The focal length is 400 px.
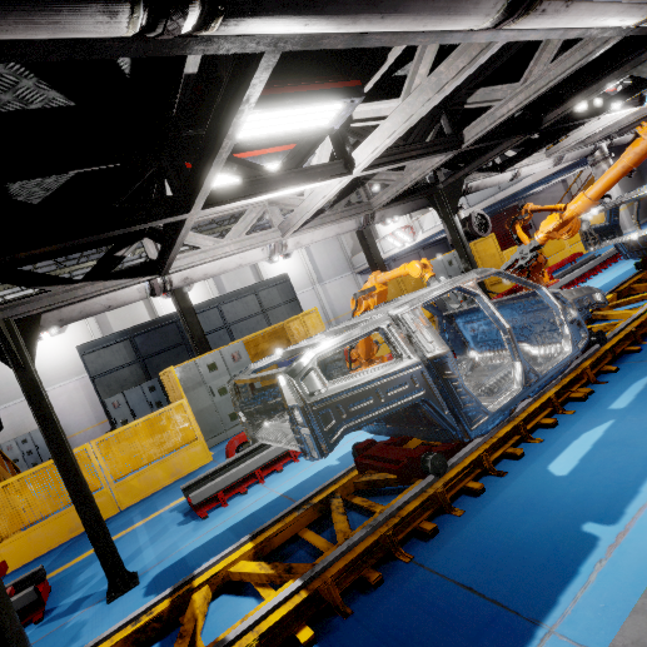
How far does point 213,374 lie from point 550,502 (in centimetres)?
833

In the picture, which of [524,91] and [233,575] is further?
[524,91]

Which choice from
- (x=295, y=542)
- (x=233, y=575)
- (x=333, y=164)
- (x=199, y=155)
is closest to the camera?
(x=199, y=155)

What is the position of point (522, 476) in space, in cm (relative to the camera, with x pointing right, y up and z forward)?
(180, -139, 374)

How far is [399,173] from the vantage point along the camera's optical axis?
6699 millimetres

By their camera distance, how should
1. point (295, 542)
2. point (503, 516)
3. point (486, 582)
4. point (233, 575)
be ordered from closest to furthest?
point (486, 582)
point (503, 516)
point (233, 575)
point (295, 542)

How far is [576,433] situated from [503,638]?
2451mm

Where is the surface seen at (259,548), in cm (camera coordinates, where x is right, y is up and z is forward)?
(-64, -224, 387)

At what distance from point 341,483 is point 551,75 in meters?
5.09

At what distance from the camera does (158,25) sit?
139 cm

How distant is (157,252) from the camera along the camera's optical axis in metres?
5.41

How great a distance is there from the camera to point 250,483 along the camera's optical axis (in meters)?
6.00

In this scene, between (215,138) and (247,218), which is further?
(247,218)

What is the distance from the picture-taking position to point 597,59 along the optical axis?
7323 mm

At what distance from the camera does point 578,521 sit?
2948 millimetres

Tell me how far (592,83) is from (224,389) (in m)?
9.16

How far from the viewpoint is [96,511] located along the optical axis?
4.40 m

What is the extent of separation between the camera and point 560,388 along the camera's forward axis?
4760mm

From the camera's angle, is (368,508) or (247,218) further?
(247,218)

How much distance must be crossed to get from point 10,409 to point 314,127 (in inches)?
986

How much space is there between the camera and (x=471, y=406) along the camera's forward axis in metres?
3.73

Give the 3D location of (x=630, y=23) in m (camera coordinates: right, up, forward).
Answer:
(2.40, 2.37, 3.42)

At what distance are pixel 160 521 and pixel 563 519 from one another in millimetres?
5632
